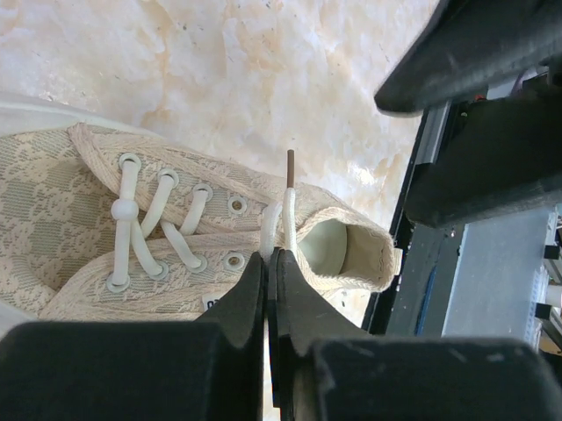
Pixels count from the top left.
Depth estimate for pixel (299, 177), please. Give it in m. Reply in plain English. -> The photo places pixel (299, 177) at a depth of 0.288 meters.
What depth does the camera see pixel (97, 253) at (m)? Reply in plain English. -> From the viewpoint of this photo, pixel (97, 253) is 0.151 meters away.
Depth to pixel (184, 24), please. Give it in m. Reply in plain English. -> The camera's distance to pixel (184, 24) comes out to 0.218 meters.
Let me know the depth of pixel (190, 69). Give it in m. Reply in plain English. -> Pixel (190, 69) appears at a camera distance of 0.221 meters.
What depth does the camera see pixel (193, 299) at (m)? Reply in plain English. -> From where the picture was taken, pixel (193, 299) is about 0.154 meters away.
